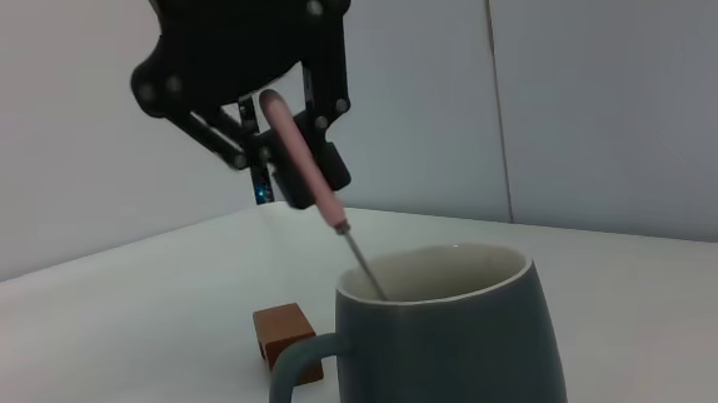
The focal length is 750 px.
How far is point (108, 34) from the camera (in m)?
0.85
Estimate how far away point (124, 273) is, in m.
0.77
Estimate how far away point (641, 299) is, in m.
0.47
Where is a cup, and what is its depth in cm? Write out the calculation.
Position in the image: (449, 368)
Edges: (273, 377), (562, 377)
Span in pixels = 562 - 273 = 289 px
Real span ≈ 11.2 cm
Distance from the camera = focal length · real span / span in pixels = 750 · 11.2 / 289 = 29.1 cm
